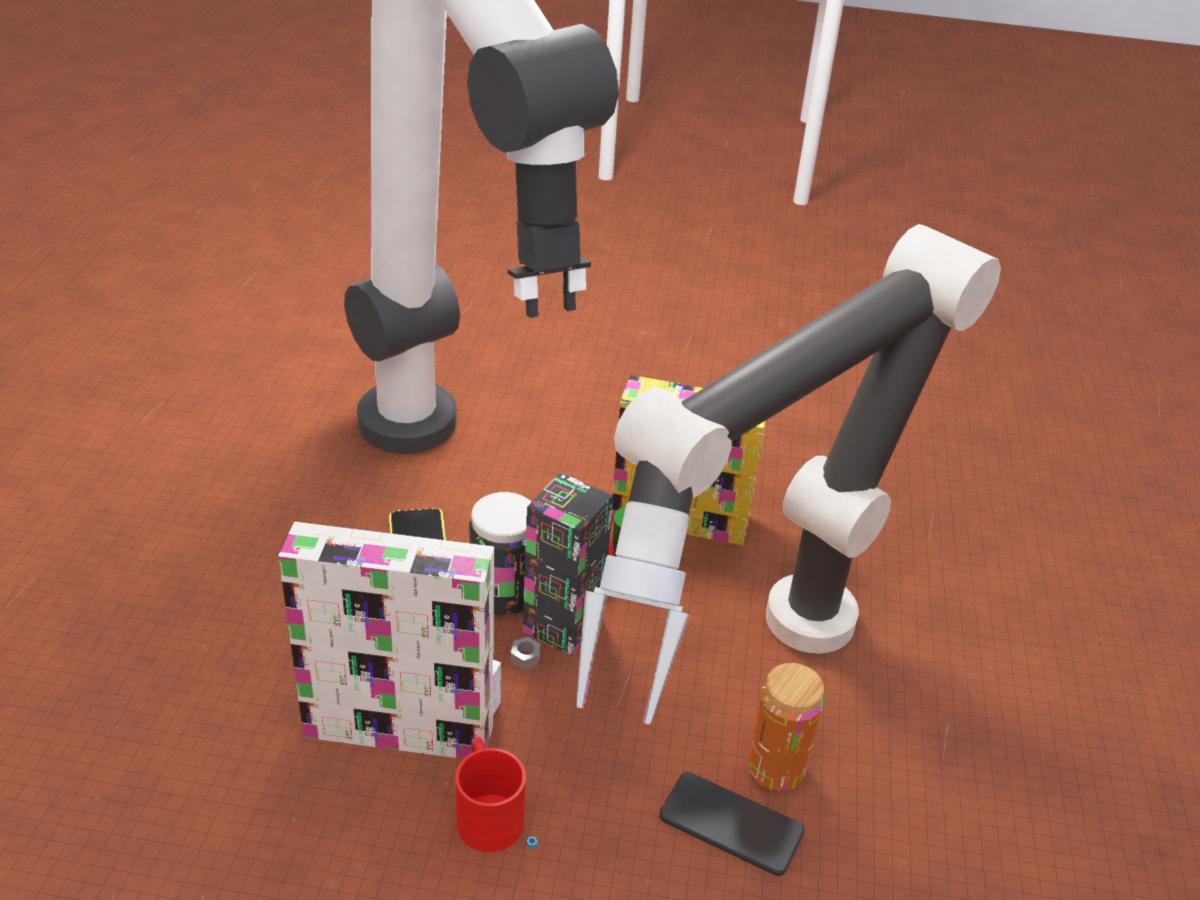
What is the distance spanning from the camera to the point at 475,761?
129.8cm

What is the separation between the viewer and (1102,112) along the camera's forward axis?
2.860 meters

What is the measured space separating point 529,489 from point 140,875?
70.4 centimetres

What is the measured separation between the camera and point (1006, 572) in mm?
1661

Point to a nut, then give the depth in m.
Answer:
[528,647], 1.502 m

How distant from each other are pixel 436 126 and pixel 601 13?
5.966 ft

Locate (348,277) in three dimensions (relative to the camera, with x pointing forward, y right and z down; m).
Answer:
(2.133, -0.423, -0.290)

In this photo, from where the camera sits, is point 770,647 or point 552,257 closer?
point 552,257

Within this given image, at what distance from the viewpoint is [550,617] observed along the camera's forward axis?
1.486m

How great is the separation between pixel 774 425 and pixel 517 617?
0.545m

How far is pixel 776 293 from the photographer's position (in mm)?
2172

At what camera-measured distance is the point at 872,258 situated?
7.496ft

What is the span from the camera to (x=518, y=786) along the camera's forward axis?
1.306m

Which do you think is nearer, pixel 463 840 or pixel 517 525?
pixel 463 840

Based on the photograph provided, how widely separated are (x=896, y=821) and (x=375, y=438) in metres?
0.861

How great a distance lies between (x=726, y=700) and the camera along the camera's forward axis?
4.808 feet

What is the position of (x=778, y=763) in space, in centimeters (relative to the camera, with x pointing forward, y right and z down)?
(133.6, 18.8, 33.0)

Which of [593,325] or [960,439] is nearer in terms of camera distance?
[960,439]
